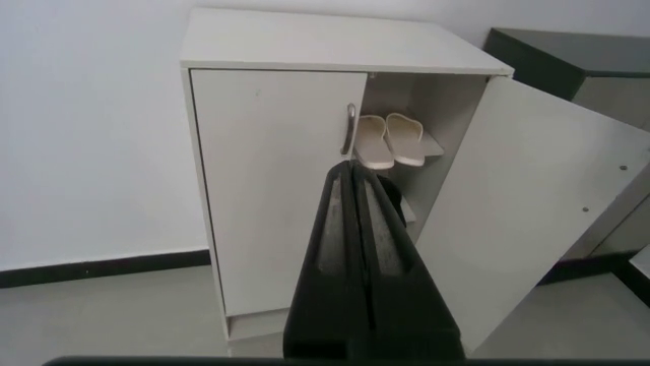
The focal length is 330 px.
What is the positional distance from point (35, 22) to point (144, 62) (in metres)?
0.157

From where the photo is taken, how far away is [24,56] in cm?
55.2

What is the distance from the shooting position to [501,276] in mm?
605

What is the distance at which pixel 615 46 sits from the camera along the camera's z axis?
699mm

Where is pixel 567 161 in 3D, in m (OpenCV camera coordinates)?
(0.334, -0.035, 0.451)

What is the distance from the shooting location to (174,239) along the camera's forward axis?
2.917 ft

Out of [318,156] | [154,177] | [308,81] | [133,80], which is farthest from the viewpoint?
[154,177]

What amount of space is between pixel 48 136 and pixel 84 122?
7.8 cm

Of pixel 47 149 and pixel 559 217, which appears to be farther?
pixel 47 149

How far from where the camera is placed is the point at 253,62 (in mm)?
380

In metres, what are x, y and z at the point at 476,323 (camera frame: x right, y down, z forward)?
(0.325, 0.288, 0.697)

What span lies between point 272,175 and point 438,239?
403 mm

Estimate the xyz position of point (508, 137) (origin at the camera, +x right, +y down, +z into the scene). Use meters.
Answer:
(0.285, -0.076, 0.508)

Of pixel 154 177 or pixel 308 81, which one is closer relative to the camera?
pixel 308 81

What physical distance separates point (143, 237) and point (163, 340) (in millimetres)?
259

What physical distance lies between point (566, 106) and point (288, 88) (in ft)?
1.183

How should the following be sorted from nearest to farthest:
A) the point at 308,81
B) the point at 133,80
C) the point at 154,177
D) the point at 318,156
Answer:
the point at 308,81, the point at 318,156, the point at 133,80, the point at 154,177

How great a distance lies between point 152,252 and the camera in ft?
2.951

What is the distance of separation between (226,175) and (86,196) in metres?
0.484

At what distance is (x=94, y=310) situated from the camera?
0.839 metres

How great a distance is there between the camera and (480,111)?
0.536 meters

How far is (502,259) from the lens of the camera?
23.30 inches
